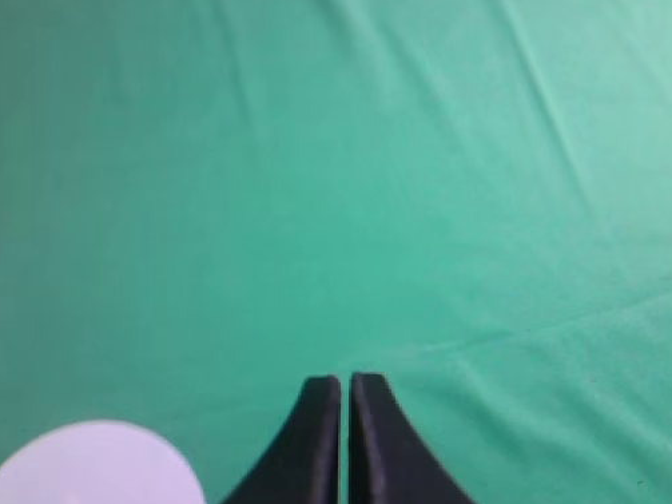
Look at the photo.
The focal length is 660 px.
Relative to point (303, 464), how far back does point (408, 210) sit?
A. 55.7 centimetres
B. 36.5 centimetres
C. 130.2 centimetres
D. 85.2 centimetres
B. 36.5 centimetres
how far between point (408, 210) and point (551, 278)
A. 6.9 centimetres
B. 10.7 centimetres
B. 10.7 centimetres
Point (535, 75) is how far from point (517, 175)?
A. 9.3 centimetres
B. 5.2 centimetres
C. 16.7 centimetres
A. 9.3 centimetres
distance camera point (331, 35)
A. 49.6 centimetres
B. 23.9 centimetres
A. 49.6 centimetres
